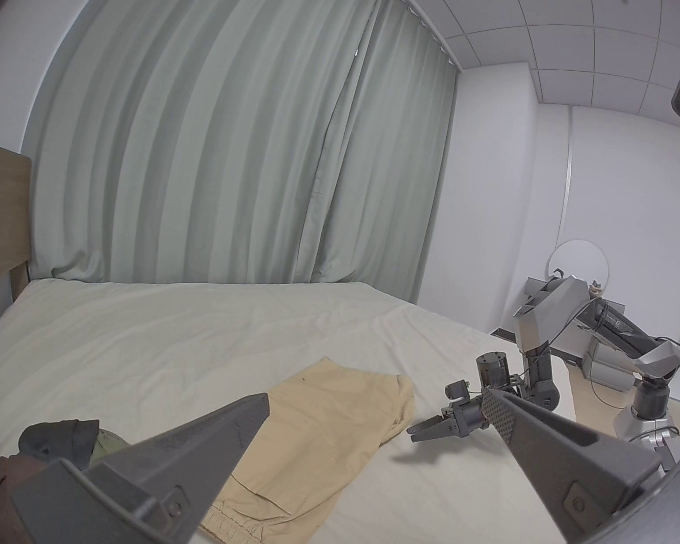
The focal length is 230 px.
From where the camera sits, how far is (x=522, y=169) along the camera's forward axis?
159.6cm

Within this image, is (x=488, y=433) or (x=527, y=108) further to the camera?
(x=527, y=108)

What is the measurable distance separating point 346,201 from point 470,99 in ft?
6.121

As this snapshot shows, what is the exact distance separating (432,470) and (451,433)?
0.260ft

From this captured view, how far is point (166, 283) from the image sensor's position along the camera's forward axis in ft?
3.173

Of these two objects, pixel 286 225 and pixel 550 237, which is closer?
pixel 286 225

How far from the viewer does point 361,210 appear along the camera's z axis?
5.217 ft

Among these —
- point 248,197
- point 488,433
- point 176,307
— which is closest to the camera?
point 488,433

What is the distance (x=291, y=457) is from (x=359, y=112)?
1709 mm

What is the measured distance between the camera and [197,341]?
0.560 metres

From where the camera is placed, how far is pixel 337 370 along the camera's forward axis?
0.558 metres

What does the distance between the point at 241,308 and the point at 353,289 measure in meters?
0.824

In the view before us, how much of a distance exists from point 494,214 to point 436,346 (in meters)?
1.669

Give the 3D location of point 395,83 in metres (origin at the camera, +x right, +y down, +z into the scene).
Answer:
(0.380, -1.460, 1.439)

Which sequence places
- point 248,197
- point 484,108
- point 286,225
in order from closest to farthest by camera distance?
point 248,197 → point 286,225 → point 484,108

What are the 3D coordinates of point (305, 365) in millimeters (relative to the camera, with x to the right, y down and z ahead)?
(-93, 238, 567)

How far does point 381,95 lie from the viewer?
136.1cm

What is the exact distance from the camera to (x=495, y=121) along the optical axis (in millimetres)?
1676

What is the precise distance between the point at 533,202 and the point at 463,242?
3.320 ft

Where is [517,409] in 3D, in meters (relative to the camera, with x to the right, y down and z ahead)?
(0.066, 0.053, 0.063)

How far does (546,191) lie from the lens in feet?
5.921

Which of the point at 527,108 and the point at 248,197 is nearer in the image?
the point at 248,197

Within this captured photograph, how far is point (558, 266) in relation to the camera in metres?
1.758
